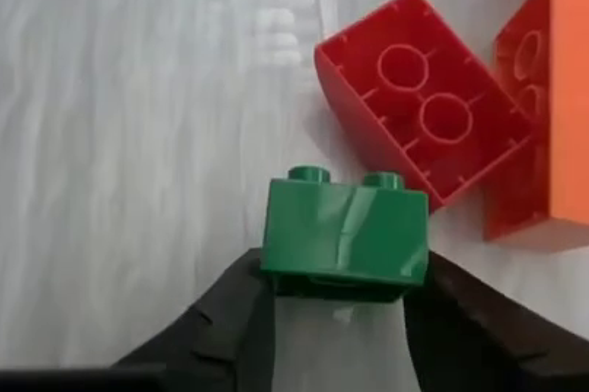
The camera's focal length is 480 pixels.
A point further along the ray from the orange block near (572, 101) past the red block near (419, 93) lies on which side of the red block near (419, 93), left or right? left
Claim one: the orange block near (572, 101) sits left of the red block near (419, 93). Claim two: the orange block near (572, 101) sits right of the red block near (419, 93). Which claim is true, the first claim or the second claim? the second claim
